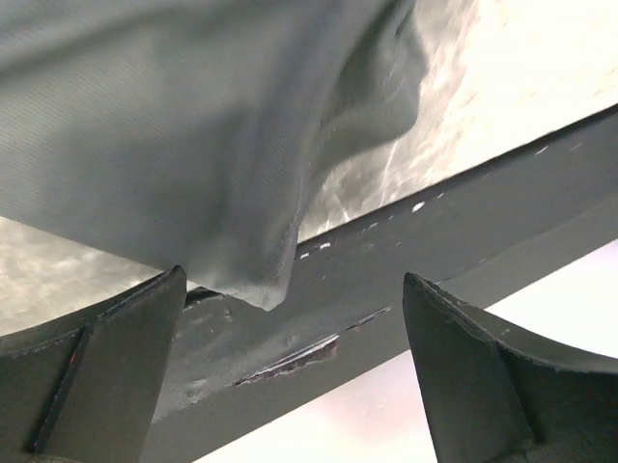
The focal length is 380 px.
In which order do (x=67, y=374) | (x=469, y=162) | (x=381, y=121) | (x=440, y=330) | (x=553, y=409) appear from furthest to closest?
1. (x=469, y=162)
2. (x=381, y=121)
3. (x=440, y=330)
4. (x=67, y=374)
5. (x=553, y=409)

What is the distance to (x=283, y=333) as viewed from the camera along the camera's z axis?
0.667 feet

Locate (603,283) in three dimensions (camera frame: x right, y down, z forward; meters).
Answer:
(0.258, 0.043, 0.326)

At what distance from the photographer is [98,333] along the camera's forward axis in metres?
0.088

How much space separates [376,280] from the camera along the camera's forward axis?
0.209 meters

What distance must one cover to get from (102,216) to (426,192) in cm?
14.5

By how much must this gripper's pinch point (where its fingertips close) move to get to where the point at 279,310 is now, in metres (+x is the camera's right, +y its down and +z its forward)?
(-0.008, 0.021, 0.044)

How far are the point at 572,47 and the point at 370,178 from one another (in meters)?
0.113

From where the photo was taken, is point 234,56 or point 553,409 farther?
point 234,56

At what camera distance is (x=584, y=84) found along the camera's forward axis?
190mm

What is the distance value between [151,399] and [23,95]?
0.325ft

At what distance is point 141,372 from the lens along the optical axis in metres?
0.111

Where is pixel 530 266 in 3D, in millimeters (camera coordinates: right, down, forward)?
(156, 23, 262)

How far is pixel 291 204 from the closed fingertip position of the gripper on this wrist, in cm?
3.1

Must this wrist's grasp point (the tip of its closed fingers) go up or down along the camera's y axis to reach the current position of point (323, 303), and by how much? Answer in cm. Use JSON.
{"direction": "down", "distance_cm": 1.9}

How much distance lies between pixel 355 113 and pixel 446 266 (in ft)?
0.390

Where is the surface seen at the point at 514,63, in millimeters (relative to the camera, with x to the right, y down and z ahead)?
(92, -76, 167)

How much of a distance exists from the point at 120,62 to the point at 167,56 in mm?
14

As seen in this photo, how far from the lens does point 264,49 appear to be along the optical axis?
12.6 cm

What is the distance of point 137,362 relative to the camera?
0.109 metres

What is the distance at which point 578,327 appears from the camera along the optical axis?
36.0cm

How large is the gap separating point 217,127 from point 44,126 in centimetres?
5.3

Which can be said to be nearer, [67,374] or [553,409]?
[553,409]

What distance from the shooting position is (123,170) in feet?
0.427

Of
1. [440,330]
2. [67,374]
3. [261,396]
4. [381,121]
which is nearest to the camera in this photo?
[67,374]

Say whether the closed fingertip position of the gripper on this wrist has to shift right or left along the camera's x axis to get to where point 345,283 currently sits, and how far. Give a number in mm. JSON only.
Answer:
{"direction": "right", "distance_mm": 26}

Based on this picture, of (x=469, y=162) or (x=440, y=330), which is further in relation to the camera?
(x=469, y=162)
